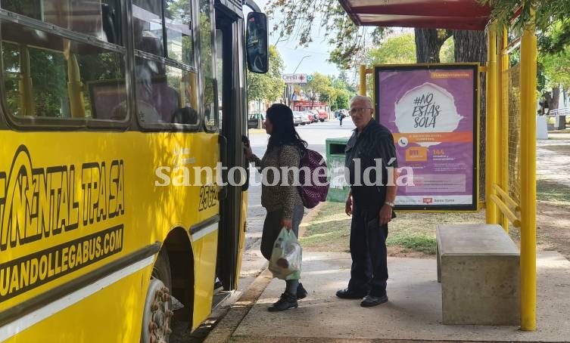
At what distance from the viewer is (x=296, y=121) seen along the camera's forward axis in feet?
219

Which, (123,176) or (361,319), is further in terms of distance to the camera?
(361,319)

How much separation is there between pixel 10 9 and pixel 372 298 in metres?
4.34

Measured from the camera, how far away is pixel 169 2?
14.0 ft

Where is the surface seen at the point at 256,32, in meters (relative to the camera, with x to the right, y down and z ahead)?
(-0.25, -1.24, 6.29)

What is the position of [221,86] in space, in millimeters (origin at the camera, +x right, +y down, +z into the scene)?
(-517, -693, 5723)

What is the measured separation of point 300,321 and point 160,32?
272 cm

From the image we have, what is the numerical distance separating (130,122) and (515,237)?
24.1 feet

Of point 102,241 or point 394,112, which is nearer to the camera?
point 102,241

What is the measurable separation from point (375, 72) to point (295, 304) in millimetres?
2864

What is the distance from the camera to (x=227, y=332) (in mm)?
5445

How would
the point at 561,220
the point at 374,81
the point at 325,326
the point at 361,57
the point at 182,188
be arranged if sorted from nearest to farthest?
the point at 182,188 < the point at 325,326 < the point at 374,81 < the point at 561,220 < the point at 361,57

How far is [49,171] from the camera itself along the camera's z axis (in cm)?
257

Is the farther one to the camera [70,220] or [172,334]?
[172,334]

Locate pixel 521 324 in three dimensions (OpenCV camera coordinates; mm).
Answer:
(1741, 1130, 5188)

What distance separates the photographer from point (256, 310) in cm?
601

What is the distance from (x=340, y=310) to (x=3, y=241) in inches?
161

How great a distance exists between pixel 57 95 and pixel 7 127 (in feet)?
1.51

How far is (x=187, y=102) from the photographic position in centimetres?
461

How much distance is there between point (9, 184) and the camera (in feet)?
7.64

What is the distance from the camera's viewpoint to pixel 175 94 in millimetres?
4348

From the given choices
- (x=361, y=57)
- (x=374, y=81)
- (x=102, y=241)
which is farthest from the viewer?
(x=361, y=57)

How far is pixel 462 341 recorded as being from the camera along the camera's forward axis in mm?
5016
